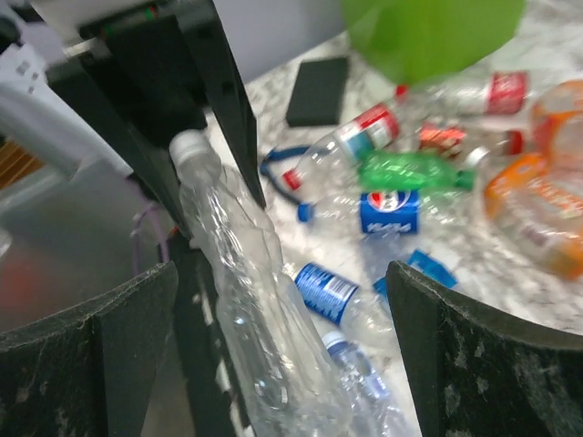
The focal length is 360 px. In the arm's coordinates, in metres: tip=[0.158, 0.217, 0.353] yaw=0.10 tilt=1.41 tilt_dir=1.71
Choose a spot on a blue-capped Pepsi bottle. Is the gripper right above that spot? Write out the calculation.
Blue-capped Pepsi bottle: at (347, 214)
Where the gripper would land: (367, 371)
Gap right in the picture ≈ -0.002 m
Gap up in the picture ≈ 0.199 m
Picture right, in the arm's axes = (cos(yaw), sin(yaw)) = (cos(0.10), sin(0.10)) = (0.995, 0.100)
Picture up, in the arm's axes = (-sin(yaw), cos(yaw)) = (-0.100, 0.995)
Move = gap right × picture right + gap up × picture up = -0.002 × (0.995, 0.100) + 0.199 × (-0.100, 0.995) = (-0.022, 0.198) m
Goal = tip + move = (0.158, 0.217) + (-0.022, 0.198) = (0.136, 0.415) m
Distance to move = √((-0.022)² + 0.198²) = 0.199 m
Lined up (within 0.02 m)? 0.199 ≥ 0.02, so no
